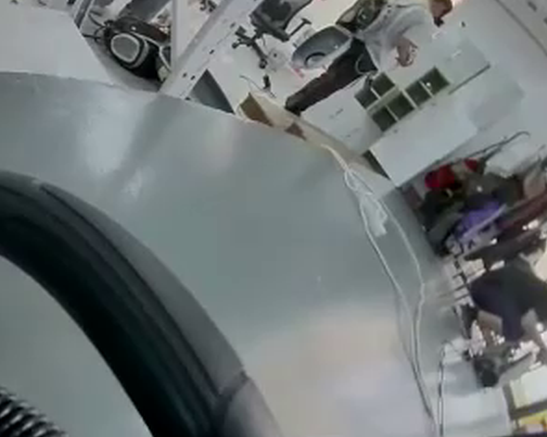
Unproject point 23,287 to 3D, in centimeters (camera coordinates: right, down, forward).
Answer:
(-17.6, 3.7, 14.8)

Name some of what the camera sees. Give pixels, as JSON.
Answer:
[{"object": "black curved hose handle", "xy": [141, 315]}]

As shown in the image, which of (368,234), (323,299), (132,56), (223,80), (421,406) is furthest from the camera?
(223,80)

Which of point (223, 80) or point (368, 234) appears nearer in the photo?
point (368, 234)

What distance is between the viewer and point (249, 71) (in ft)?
8.82

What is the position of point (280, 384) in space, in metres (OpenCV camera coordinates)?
(0.012, 0.178, 0.266)

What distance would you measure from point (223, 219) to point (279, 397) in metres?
0.23

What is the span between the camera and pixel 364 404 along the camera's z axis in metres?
0.36

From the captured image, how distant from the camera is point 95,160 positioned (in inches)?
10.69

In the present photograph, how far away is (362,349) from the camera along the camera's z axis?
44.8 centimetres

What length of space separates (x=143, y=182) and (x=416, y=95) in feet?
10.55

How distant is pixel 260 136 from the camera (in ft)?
2.17

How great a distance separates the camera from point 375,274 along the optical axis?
712 mm

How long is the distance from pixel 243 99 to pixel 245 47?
182.4 centimetres

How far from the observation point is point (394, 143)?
9.465 feet

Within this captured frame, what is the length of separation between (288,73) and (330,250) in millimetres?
3684

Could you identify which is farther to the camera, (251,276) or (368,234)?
(368,234)

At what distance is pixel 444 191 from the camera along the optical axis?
282.2 centimetres
